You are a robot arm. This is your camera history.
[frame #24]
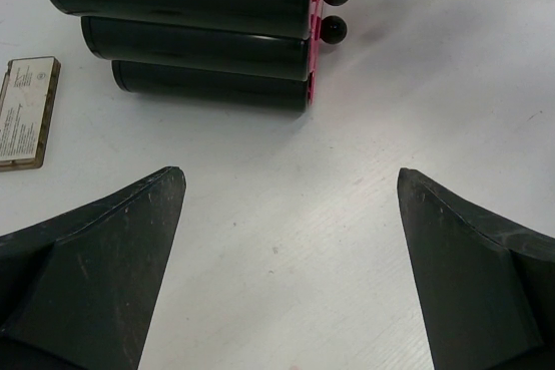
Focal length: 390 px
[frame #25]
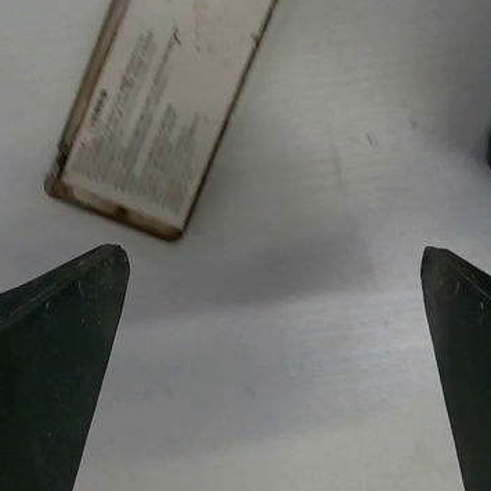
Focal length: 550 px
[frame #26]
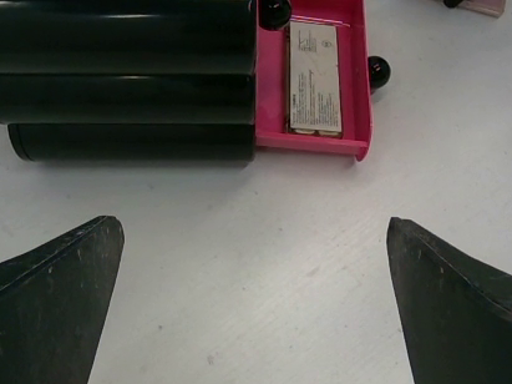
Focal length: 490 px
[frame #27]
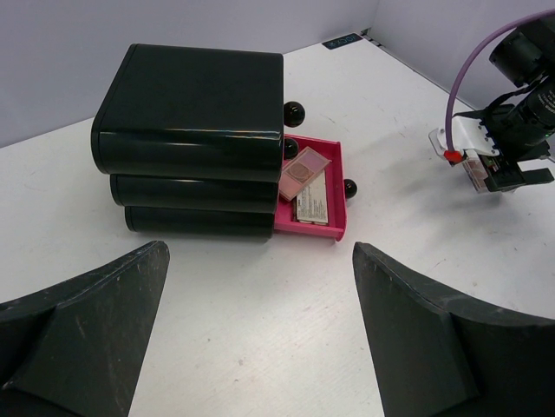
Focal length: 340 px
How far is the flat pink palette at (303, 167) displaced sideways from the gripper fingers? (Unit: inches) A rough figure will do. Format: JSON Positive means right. {"right_in": 2}
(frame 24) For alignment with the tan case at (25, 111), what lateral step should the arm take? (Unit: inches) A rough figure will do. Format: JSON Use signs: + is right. {"right_in": -11}
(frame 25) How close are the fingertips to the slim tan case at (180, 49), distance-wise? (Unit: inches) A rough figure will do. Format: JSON {"estimate_in": 3}
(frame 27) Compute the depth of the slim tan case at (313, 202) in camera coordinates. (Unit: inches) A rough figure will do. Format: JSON {"estimate_in": 20}
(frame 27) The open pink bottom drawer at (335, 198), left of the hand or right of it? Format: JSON {"estimate": "right"}
